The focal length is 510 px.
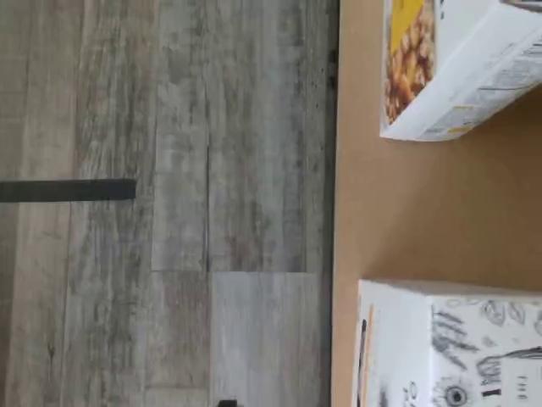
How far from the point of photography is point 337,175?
1.248ft

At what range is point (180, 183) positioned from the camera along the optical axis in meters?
0.452

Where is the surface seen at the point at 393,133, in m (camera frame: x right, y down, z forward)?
(0.082, -0.056, 0.363)

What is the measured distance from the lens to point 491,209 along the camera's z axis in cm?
37.4

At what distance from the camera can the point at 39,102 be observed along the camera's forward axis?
0.460 meters

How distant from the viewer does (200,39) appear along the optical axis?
1.526ft

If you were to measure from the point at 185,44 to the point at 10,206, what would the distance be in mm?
210

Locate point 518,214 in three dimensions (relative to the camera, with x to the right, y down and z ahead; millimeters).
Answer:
(175, 1, 374)

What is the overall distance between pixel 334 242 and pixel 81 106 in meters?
0.260

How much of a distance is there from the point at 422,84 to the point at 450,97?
0.68 inches

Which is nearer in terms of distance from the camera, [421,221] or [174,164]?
[421,221]

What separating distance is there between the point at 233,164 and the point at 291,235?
8.1 centimetres

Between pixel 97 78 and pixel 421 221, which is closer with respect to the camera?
pixel 421 221

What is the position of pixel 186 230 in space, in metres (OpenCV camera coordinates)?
(-0.080, 0.015, 0.448)

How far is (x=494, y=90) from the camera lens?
26.0 centimetres

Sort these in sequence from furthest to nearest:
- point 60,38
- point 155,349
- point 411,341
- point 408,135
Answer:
point 60,38
point 155,349
point 408,135
point 411,341

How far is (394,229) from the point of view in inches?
14.72

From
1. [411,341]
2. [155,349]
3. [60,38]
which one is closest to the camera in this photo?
[411,341]

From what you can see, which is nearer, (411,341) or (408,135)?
(411,341)

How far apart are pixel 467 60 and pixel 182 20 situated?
31.3 cm

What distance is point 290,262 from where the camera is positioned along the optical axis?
44.6 cm

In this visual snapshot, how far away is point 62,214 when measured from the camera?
45.0cm

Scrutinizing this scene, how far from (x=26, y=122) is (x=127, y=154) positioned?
0.312 feet
